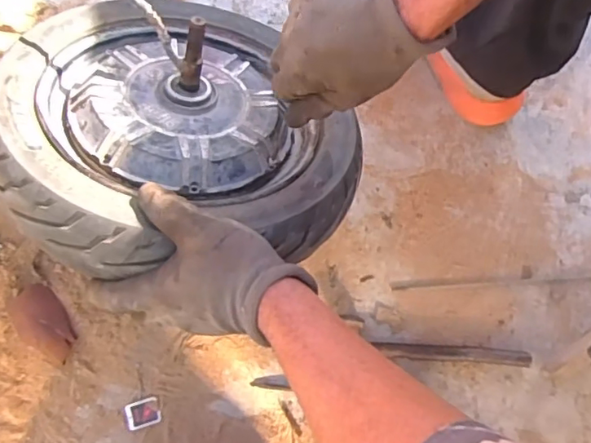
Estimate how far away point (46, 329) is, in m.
0.607
